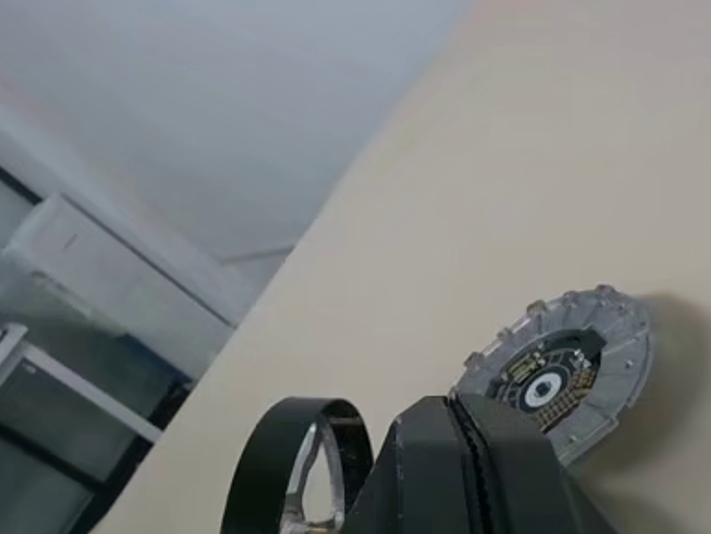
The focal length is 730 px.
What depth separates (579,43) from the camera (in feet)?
1.691

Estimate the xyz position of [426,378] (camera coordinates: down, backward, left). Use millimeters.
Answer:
(59, -378, -37)

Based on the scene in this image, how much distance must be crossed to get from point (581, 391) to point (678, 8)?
29.1cm

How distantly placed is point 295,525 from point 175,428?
0.447 meters

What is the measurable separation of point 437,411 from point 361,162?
0.626m

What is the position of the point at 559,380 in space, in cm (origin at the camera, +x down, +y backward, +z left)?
(4.3, -27.1, -7.7)

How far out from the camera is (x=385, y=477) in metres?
0.073

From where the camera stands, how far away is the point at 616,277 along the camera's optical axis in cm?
32.1

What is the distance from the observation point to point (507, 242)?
1.346ft

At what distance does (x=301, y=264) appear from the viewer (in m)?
0.646

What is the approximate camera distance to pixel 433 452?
7.4 centimetres

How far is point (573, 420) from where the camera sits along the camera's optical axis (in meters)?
0.242

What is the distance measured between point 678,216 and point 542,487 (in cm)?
28.0

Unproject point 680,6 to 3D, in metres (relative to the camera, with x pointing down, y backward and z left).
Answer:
(-0.153, -0.439, -0.191)

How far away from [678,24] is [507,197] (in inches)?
5.36

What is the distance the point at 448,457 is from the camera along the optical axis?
72mm

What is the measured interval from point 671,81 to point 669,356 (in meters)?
0.187

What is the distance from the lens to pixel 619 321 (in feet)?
0.862
